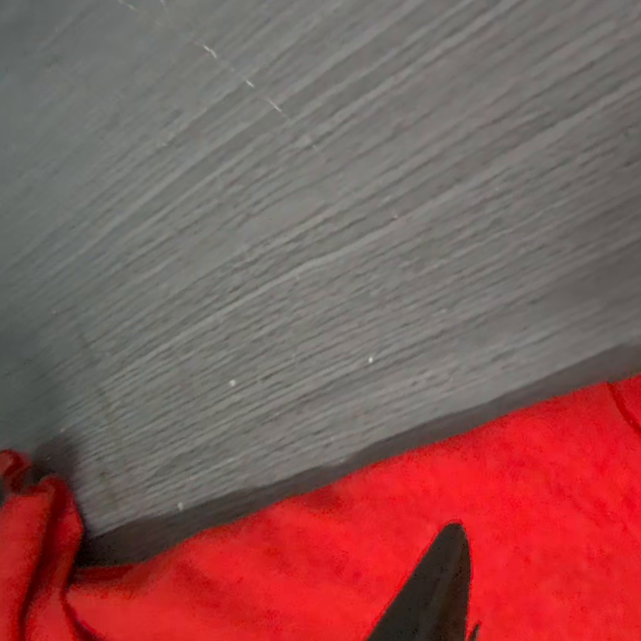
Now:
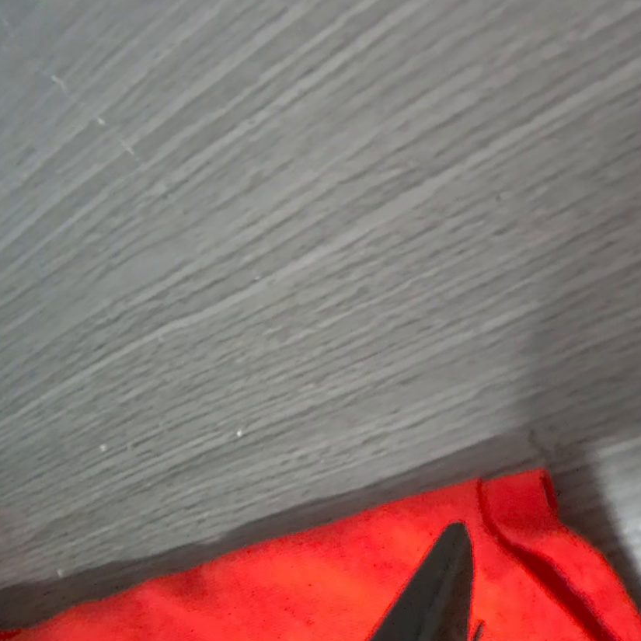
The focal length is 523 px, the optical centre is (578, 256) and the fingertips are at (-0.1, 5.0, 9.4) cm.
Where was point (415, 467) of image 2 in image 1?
[542, 379]
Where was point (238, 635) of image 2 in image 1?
[370, 541]
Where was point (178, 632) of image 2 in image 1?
[309, 543]
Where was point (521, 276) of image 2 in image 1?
out of view
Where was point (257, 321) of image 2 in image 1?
[393, 255]
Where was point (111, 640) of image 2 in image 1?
[241, 556]
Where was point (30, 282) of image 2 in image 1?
[169, 233]
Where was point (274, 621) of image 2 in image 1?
[406, 526]
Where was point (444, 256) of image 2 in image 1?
[575, 187]
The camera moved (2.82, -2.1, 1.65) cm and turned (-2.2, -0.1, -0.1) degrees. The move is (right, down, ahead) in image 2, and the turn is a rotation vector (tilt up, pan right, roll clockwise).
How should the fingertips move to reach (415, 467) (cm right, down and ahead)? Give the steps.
Same point in image 1: (542, 379)
Lens distortion: small
Without the rotation = (542, 379) rotated by (2.2, 0.1, 0.1) degrees = (543, 358)
Disparity in x = 543 - 415 = 128 px
Pixels from centre = 543 - 578 = -35 px
Depth = (focal length * move right - pixels from centre * move ahead) / disparity = (523 * 2.82 - (-35) * 1.65) / 128 = (1474.86 - (-57.75)) / 128 = 1532.61 / 128 = 12.0 cm
Right of the camera: about -3.7 cm
Down from the camera: about 4.5 cm
From the fingertips = (right, down, depth) - fingertips = (-3.7, 4.5, 12.0) - (-0.1, 5.0, 9.4) = (-3.6, -0.5, 2.6) cm
Is that point where the fingertips would close? no
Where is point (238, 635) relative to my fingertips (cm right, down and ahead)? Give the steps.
Same point in image 1: (370, 541)
Lens distortion: small
Without the rotation = (370, 541) rotated by (2.2, 0.1, 0.1) degrees = (375, 515)
Disparity in x = 375 - 238 = 137 px
Pixels from centre = 375 - 578 = -203 px
Depth = (focal length * move right - pixels from centre * move ahead) / disparity = (523 * 2.82 - (-203) * 1.65) / 137 = (1474.86 - (-334.95)) / 137 = 1809.81 / 137 = 13.2 cm
Right of the camera: about -8.6 cm
Down from the camera: about 9.0 cm
From the fingertips = (right, down, depth) - fingertips = (-8.6, 9.0, 13.2) - (-0.1, 5.0, 9.4) = (-8.5, 4.0, 3.8) cm
Is that point where the fingertips would close? no
